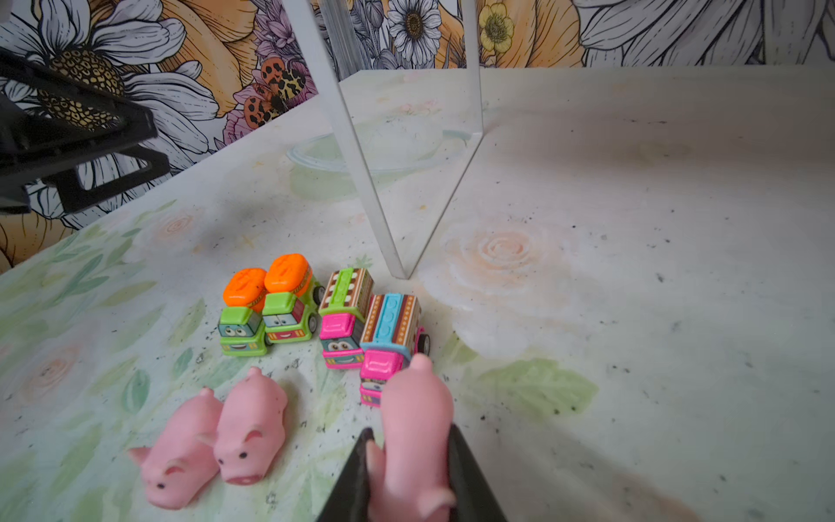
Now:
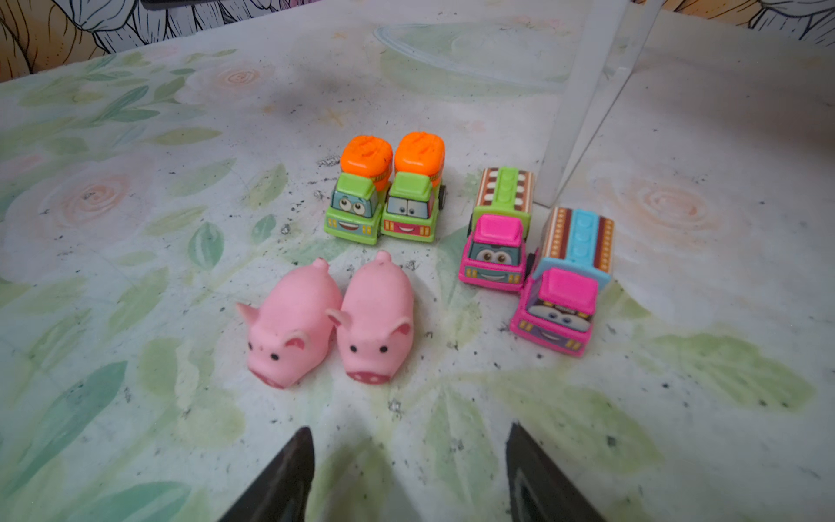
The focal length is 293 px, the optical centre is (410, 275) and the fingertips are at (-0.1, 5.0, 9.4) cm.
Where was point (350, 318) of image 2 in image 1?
[217, 436]
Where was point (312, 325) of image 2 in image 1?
[191, 449]
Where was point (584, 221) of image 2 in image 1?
[391, 303]
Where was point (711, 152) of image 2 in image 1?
[539, 191]
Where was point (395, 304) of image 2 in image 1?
[254, 412]
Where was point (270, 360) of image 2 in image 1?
[159, 490]
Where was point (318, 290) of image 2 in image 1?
[198, 417]
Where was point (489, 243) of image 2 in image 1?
[329, 338]
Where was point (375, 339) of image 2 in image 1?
[233, 449]
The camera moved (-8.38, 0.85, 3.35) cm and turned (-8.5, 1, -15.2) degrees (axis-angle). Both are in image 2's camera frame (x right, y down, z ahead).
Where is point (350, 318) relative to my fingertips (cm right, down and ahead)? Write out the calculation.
Match in image 1: (217, 436)
Lens distortion: small
With the camera's turn undone = (217, 436) rotated by (8.5, -1, 15.2) degrees = (192, 332)
Disparity in x = 192 - 350 = -158 px
Pixels from centre = 192 - 410 = -218 px
Depth = (focal length · move right - pixels from centre · move ahead) / disparity = (293 · (-8.38) - (-218) · 3.35) / (-158) = (-2455.34 - (-730.3)) / (-158) = -1725.04 / (-158) = 10.9 cm
Right of the camera = (x - centre x) · depth / focal length = (350 - 410) · 10.9 / 293 = -2.2 cm
Down from the camera = (y - centre y) · depth / focal length = (318 - 275) · 10.9 / 293 = 1.6 cm
Offset = (right, down, depth) - fingertips = (-2.2, 1.6, 10.9) - (-0.1, 5.0, 9.4) = (-2.1, -3.4, 1.5) cm
Would the fingertips close on that exact spot? no
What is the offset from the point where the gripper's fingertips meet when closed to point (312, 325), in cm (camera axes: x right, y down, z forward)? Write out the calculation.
Match in image 1: (191, 449)
Lens distortion: small
With the camera's turn undone = (191, 449) rotated by (8.5, -1, 15.2) degrees = (165, 338)
Disparity in x = 165 - 312 = -147 px
Pixels from centre = 165 - 410 = -245 px
Depth = (focal length · move right - pixels from centre · move ahead) / disparity = (293 · (-8.38) - (-245) · 3.35) / (-147) = (-2455.34 - (-820.75)) / (-147) = -1634.59 / (-147) = 11.1 cm
Right of the camera = (x - centre x) · depth / focal length = (312 - 410) · 11.1 / 293 = -3.7 cm
Down from the camera = (y - centre y) · depth / focal length = (325 - 275) · 11.1 / 293 = 1.9 cm
Offset = (right, down, depth) - fingertips = (-3.7, 1.9, 11.1) - (-0.1, 5.0, 9.4) = (-3.6, -3.1, 1.7) cm
Would the fingertips close on that exact spot? no
